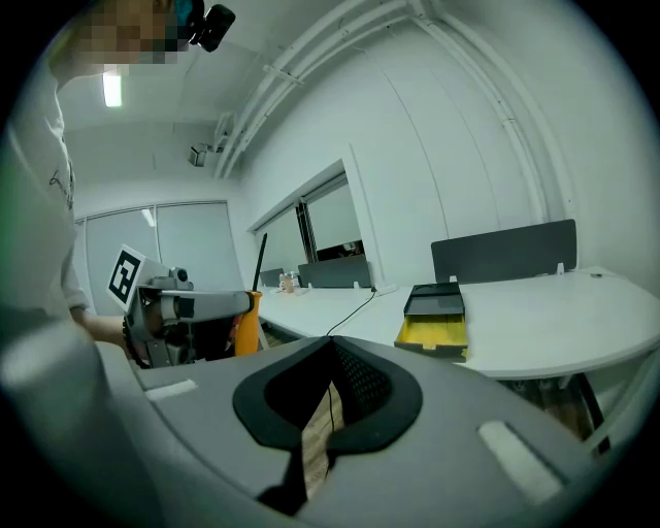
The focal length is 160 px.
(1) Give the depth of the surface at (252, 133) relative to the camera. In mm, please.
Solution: It's 1569 mm away.
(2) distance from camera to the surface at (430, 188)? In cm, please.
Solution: Roughly 78.5 cm.
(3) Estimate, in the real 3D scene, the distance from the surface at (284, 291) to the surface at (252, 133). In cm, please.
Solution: My estimate is 205.2 cm.
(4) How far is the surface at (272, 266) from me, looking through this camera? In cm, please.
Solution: Looks like 238.9 cm.
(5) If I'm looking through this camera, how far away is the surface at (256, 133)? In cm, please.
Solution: Estimated at 196.8 cm.
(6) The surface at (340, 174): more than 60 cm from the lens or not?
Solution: yes
